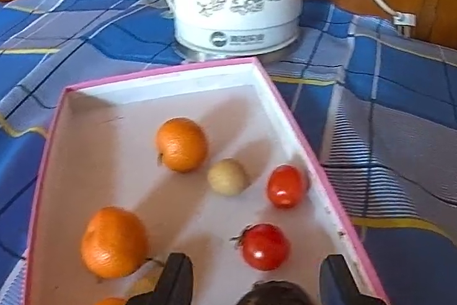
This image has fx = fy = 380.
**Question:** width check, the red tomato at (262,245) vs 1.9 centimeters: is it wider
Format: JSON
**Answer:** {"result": true}

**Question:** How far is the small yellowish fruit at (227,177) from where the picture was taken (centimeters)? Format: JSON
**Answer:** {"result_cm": 25.5}

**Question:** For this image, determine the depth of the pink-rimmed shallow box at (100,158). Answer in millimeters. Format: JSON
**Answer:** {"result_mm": 295}

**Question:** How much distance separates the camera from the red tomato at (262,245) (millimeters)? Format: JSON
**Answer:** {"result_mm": 213}

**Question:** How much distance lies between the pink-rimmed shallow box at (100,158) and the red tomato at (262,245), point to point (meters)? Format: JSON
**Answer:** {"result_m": 0.162}

